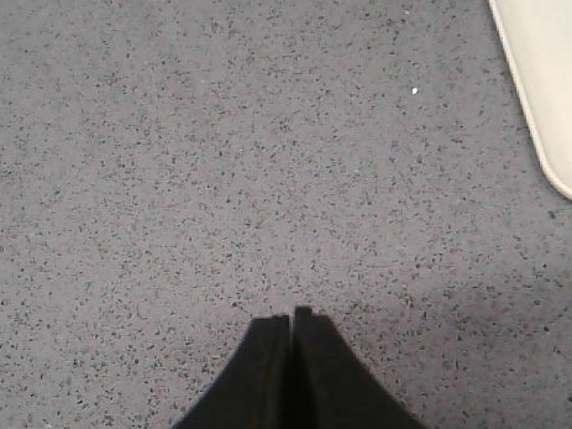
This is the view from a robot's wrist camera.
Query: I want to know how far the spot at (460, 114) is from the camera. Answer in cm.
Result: about 35.5cm
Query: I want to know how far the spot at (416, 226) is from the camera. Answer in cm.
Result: about 33.5cm
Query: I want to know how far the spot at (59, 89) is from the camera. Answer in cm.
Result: about 44.1cm
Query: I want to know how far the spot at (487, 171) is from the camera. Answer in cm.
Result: about 33.7cm
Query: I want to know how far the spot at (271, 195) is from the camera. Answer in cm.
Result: about 36.5cm
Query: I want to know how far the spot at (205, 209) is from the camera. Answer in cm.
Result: about 37.2cm
